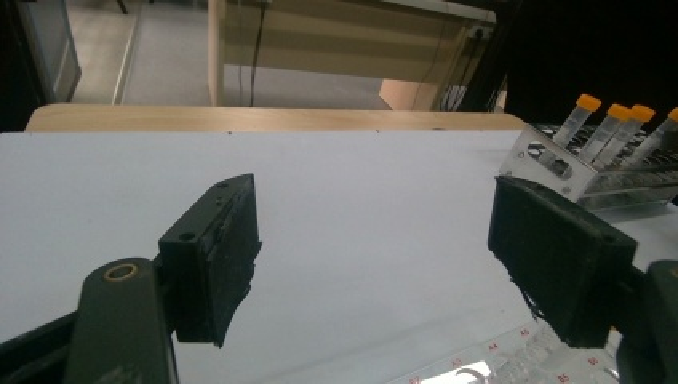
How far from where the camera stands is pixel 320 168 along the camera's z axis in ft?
1.258

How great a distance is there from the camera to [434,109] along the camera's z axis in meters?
1.966

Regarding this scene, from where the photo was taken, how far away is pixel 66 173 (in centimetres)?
29.3

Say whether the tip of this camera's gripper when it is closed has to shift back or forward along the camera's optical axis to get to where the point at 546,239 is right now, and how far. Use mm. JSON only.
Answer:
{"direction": "back", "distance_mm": 30}

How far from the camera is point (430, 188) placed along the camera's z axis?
1.320 ft

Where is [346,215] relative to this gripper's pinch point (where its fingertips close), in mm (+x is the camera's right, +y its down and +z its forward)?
(-2, 20, 221)

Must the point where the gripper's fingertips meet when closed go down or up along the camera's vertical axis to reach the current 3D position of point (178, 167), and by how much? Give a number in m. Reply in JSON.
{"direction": "up", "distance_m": 0.026}

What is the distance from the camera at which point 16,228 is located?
0.243 m

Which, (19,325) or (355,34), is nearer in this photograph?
(19,325)

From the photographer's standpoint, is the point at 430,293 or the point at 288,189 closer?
the point at 430,293

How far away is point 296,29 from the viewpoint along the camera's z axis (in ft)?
4.791

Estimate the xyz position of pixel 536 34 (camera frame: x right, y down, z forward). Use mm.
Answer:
(768, -611, 1335)

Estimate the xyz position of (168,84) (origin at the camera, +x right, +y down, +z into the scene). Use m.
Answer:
(-0.948, -0.604, 1.932)

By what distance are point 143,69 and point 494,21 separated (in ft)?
6.145

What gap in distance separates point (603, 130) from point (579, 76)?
1014 millimetres

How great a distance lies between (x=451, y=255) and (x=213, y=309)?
0.285 metres

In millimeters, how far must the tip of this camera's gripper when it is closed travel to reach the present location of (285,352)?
150

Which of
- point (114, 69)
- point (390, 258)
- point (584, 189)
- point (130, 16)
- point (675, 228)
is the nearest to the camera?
point (390, 258)

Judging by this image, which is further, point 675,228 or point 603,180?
point 675,228

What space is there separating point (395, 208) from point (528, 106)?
132.1cm

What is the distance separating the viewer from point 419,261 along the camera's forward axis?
305 millimetres

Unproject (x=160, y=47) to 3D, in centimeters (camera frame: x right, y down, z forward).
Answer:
(-119.5, -97.5, 232.1)

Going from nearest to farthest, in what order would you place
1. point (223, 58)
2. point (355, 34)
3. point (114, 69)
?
1. point (223, 58)
2. point (355, 34)
3. point (114, 69)

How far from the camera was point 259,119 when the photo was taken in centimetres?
48.0

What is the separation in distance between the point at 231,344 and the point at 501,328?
200 millimetres

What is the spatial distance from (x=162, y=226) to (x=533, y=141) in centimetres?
41.6

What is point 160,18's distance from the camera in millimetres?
2791
